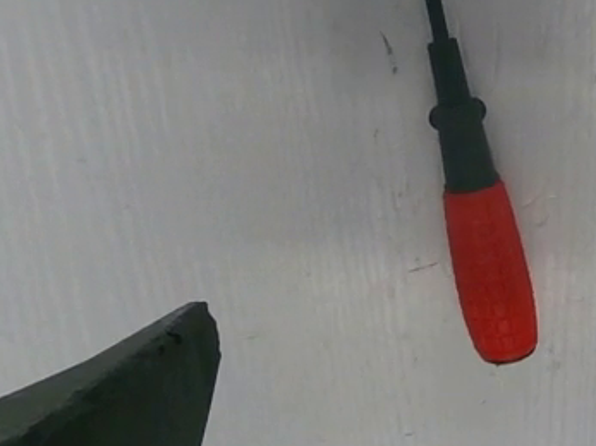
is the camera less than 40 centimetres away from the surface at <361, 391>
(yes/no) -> yes
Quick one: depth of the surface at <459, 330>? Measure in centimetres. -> It's about 23.9 centimetres away.
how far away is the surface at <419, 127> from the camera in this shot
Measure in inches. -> Looks like 8.5 inches.
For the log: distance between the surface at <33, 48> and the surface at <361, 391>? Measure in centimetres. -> Roughly 14.9 centimetres.
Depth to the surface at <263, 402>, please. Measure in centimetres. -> 26.4 centimetres or so.
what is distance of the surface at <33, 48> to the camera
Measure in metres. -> Roughly 0.232 metres from the viewpoint.
